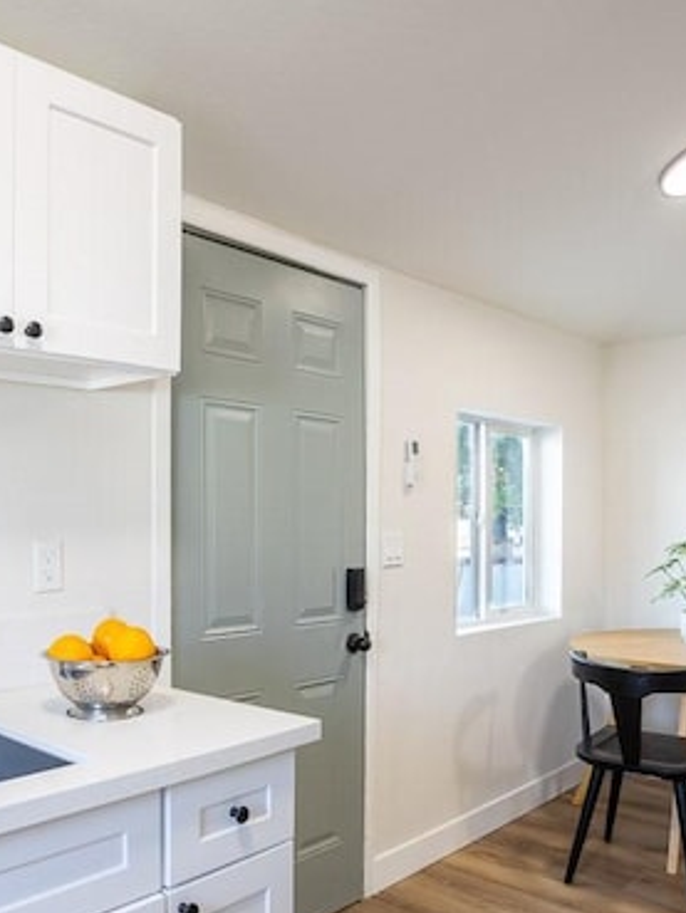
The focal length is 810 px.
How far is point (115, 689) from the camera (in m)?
1.522
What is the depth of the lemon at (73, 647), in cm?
155.3
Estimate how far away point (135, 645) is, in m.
1.560
